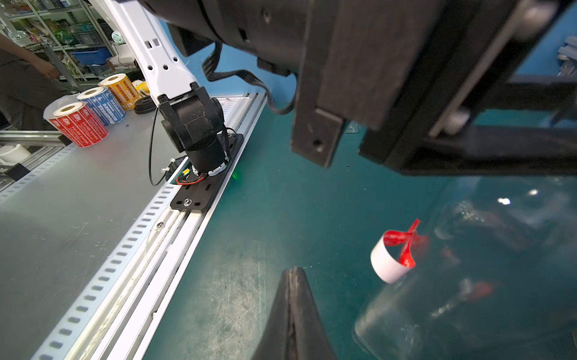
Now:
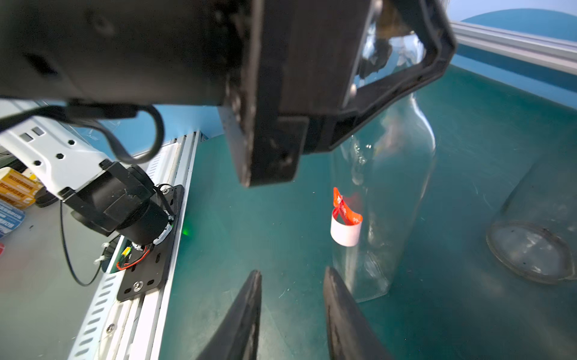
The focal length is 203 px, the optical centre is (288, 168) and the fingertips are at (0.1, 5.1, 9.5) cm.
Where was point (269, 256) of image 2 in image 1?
[301, 228]
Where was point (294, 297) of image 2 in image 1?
[314, 276]
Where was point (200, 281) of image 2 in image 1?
[235, 222]
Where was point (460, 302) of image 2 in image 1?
out of view
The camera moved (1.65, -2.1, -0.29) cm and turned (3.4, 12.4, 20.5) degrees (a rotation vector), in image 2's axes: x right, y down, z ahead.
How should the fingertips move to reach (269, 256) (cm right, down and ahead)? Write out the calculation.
Match in image 1: (301, 228)
Lens distortion: small, but non-square pixels can throw off triangulation
Depth by eye ≈ 30.2 cm
Right of the camera ≈ -2.9 cm
Down from the camera ≈ 12.2 cm
From the fingertips = (right, down, depth) - fingertips = (-2.9, 12.2, 30.2) - (0.1, 5.1, 9.5) = (-3.0, 7.1, 20.7) cm
Between the fingers? no
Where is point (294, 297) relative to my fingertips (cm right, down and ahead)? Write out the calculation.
Match in image 1: (314, 276)
Lens distortion: small, but non-square pixels can throw off triangulation
Depth by eye ≈ 25.7 cm
Right of the camera ≈ 0.8 cm
Down from the camera ≈ 15.3 cm
From the fingertips = (right, down, depth) - fingertips = (0.8, 15.3, 25.7) - (0.1, 5.1, 9.5) = (0.7, 10.2, 16.2) cm
Between the fingers? no
